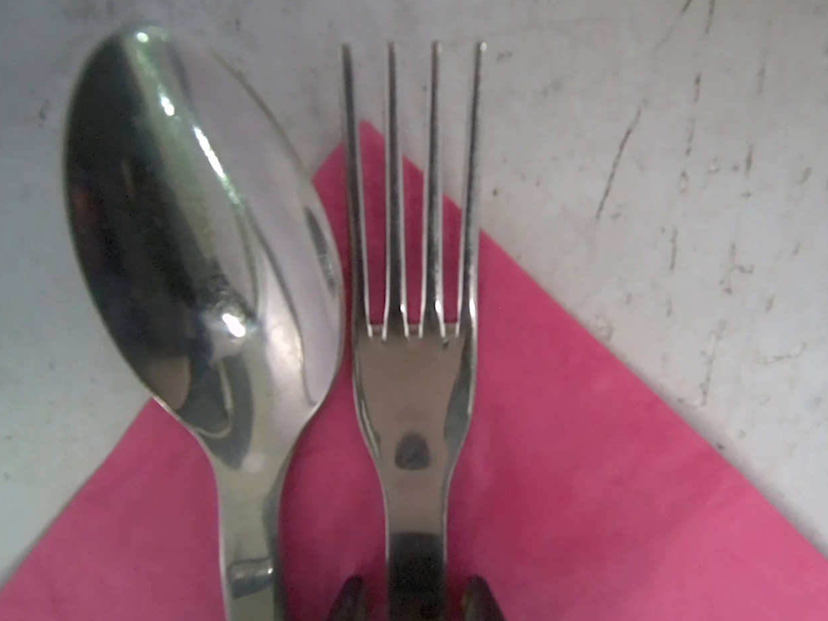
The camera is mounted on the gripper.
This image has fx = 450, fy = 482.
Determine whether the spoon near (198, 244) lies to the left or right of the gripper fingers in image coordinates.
left
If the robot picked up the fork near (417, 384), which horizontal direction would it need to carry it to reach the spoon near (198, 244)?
left
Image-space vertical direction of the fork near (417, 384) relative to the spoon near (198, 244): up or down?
down
